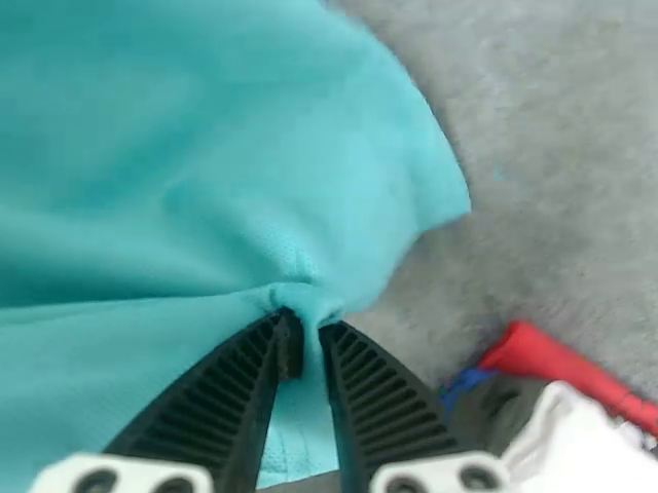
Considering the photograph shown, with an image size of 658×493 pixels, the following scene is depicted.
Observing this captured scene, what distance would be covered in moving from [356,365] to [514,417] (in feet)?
0.521

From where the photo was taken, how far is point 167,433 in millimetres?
85

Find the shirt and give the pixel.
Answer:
[155, 205]

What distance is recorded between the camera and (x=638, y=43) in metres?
0.274

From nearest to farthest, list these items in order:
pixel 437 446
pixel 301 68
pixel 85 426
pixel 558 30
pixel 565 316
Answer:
pixel 437 446, pixel 85 426, pixel 301 68, pixel 558 30, pixel 565 316

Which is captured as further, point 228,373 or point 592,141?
point 592,141

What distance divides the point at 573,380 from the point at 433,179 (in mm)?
152

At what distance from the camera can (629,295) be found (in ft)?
0.987

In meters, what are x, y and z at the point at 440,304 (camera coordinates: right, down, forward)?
(0.062, 0.035, 0.281)

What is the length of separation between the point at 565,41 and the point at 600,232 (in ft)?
0.381

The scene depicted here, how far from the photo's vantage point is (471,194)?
273 mm

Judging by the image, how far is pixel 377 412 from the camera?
0.094m

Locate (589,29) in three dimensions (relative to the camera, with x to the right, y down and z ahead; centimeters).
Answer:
(14.5, -12.6, 26.8)

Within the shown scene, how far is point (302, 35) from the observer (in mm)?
219

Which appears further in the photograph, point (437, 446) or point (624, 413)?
point (624, 413)

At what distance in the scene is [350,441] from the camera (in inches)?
3.42

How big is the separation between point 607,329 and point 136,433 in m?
0.305

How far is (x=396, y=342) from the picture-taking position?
0.923ft
